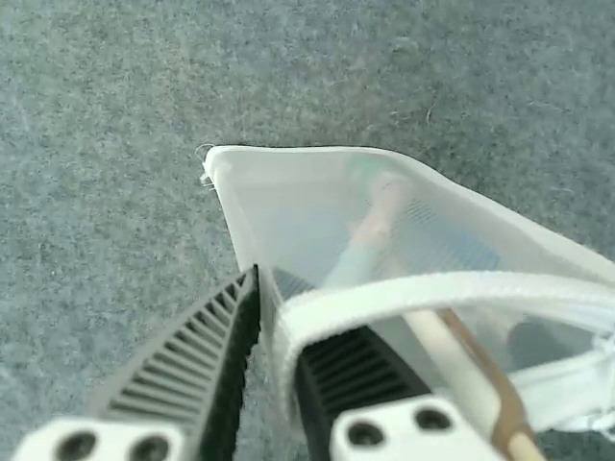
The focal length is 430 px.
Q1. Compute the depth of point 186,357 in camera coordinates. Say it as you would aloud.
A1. Ninety-five millimetres.

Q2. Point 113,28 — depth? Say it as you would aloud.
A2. Two hundred seventy-one millimetres.

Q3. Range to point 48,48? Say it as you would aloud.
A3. Two hundred sixty-six millimetres.

